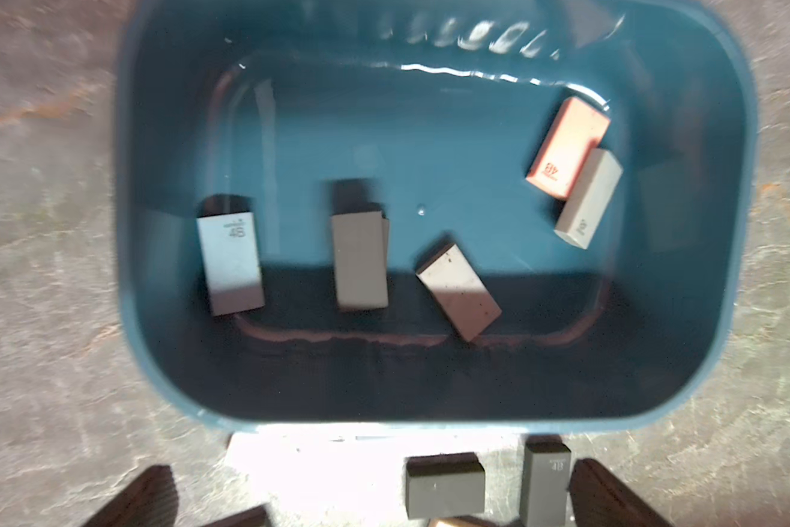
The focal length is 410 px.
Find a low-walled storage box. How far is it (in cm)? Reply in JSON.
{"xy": [125, 145], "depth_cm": 13.5}
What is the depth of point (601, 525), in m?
0.083
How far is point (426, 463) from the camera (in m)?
0.235
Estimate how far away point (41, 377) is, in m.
0.204
